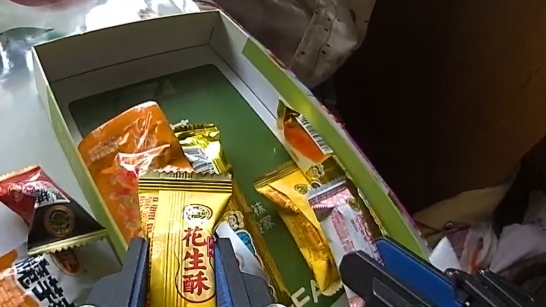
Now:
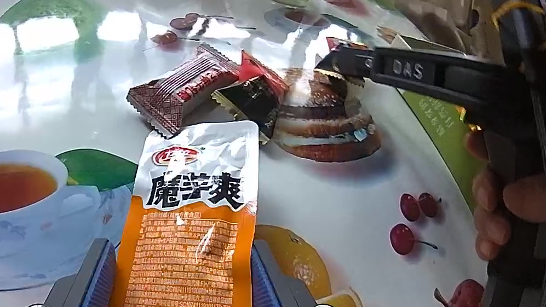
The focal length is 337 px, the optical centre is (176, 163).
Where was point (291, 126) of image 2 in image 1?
out of view
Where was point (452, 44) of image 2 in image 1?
out of view
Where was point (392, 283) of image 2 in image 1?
out of view
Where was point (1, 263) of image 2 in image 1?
out of view
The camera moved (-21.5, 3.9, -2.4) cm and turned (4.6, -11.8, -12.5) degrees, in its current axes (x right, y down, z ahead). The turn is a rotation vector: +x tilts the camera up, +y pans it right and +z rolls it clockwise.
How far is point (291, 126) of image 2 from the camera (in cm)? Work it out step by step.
Same point in image 1: out of view, so can't triangulate
Depth by eye ≈ 18.6 cm
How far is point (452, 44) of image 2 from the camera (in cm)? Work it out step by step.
Same point in image 1: out of view, so can't triangulate
Depth by eye ≈ 50.1 cm
